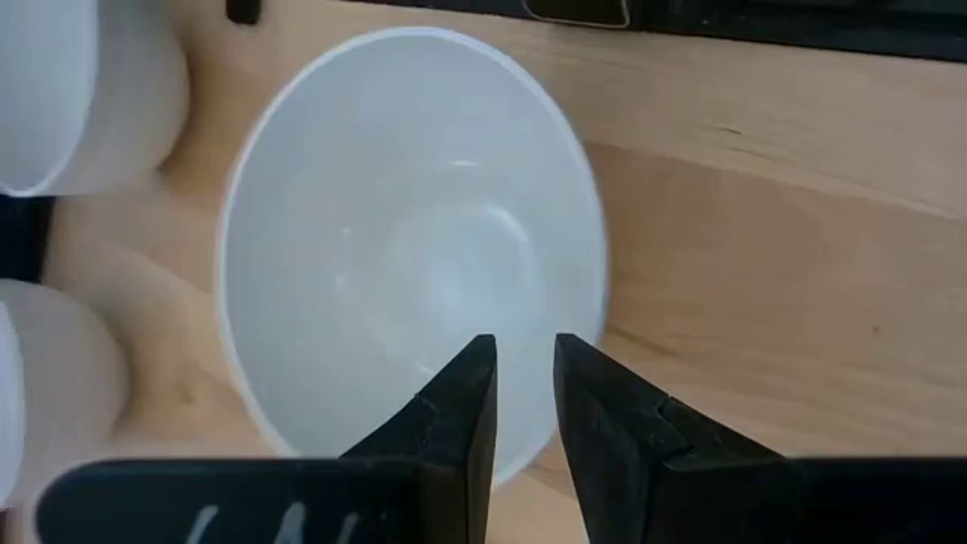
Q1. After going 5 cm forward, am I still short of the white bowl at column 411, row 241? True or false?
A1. True.

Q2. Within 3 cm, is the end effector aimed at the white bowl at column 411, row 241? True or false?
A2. False.

